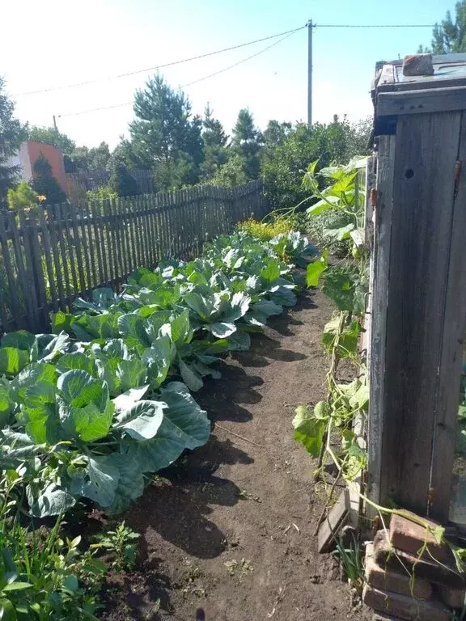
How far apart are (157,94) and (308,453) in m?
47.1

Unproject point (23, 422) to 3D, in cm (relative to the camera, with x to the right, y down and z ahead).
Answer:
(-112, 60, 252)

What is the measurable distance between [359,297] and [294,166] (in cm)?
1324

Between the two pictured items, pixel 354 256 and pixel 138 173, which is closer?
pixel 354 256

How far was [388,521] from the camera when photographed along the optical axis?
1923 mm

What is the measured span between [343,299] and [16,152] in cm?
3088

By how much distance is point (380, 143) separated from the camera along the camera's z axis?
1556 millimetres

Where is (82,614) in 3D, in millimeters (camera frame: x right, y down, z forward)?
(-575, 1163, 1797)

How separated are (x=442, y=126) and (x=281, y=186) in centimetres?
1390

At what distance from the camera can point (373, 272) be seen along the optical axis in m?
1.81

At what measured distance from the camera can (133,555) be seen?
2129mm

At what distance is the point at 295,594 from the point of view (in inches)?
80.0

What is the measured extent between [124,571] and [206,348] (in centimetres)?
230

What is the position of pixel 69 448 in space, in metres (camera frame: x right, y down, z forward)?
(-0.88, 0.74, 2.51)

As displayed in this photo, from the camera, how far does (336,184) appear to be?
3.16 m

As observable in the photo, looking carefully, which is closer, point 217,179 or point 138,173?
point 217,179

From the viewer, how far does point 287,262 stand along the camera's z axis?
8.15 m

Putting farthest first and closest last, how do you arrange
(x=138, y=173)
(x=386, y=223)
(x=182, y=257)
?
(x=138, y=173) > (x=182, y=257) > (x=386, y=223)

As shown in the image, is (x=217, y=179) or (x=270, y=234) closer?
(x=270, y=234)

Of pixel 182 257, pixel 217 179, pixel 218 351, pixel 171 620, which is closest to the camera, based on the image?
pixel 171 620

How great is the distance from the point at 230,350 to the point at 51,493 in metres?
2.61

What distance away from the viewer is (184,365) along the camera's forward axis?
3.77m

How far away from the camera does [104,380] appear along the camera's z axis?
2756mm
